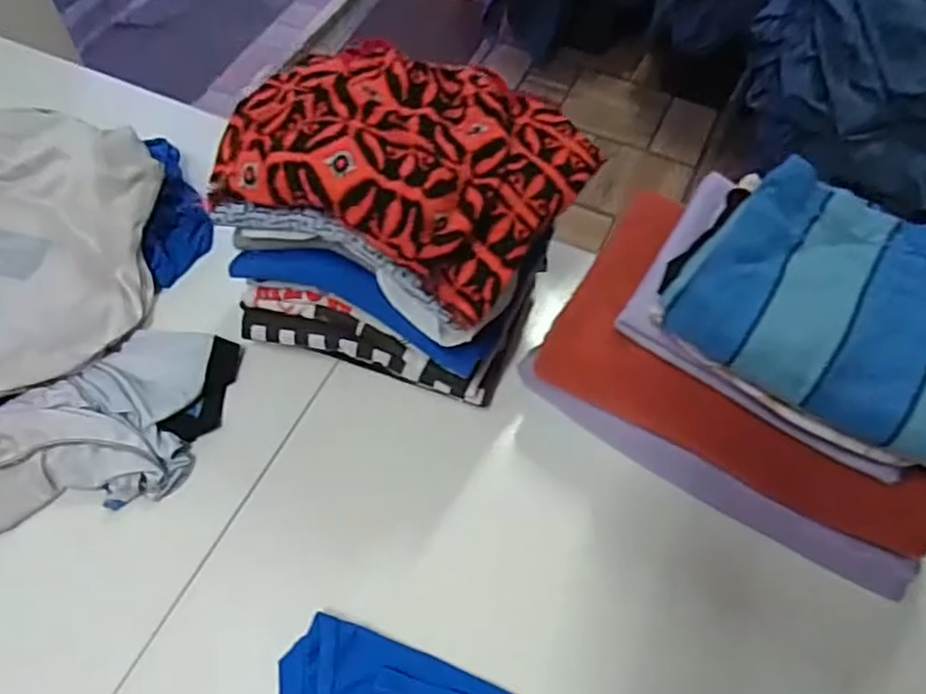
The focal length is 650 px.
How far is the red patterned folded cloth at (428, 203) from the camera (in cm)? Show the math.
Edges: (247, 94), (548, 231)
Real span ≈ 26.2 cm
Span in pixels = √((548 − 247)² + (231 − 94)²) = 331 px
Depth = focal length × real span / span in pixels = 650 × 26.2 / 331 = 51.5 cm
